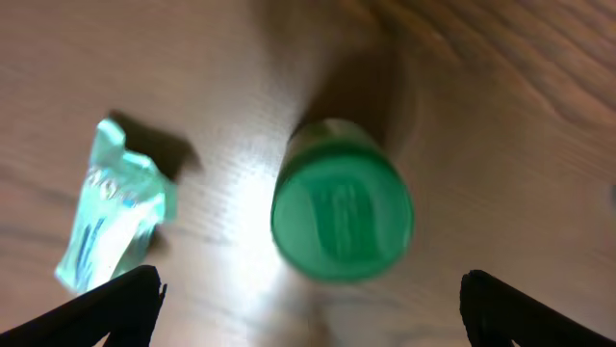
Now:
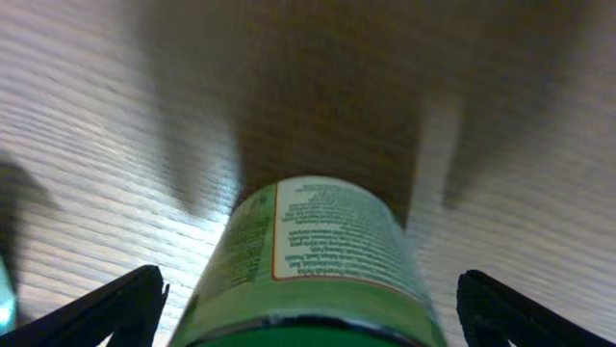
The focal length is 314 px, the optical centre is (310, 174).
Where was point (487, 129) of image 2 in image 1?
[422, 148]
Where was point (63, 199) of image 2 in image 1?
[206, 164]
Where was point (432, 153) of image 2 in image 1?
[397, 157]
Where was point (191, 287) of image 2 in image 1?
[262, 222]
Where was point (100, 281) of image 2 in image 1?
[210, 215]
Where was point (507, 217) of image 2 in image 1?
[432, 193]
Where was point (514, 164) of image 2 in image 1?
[435, 166]
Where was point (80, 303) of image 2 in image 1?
on the gripper
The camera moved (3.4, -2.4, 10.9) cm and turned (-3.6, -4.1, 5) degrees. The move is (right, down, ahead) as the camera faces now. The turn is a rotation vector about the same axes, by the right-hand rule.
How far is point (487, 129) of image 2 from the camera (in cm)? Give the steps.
Match in image 1: (422, 148)
Lens distortion: small
With the camera's turn undone = (422, 148) rotated by (3.6, 4.1, -5) degrees = (445, 116)
Shift in x = 445 - 487 = -42 px
Pixels from centre = 445 - 310 = 135 px
Depth = (focal length · move right - pixels from centre · move ahead) / shift = (314 · 3.4 - 135 · 10.9) / (-42) = (1067.6 - 1471.5) / (-42) = -403.9 / (-42) = 9.6 cm
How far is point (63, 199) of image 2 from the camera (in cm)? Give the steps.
Match in image 1: (206, 164)
Lens distortion: small
With the camera's turn undone = (206, 164) rotated by (3.6, 4.1, -5) degrees = (229, 153)
Shift in x = 229 - 63 = 166 px
Pixels from centre = 229 - 310 = -81 px
Depth = (focal length · move right - pixels from centre · move ahead) / shift = (314 · 3.4 - (-81) · 10.9) / 166 = (1067.6 - (-882.9)) / 166 = 1950.5 / 166 = 11.8 cm
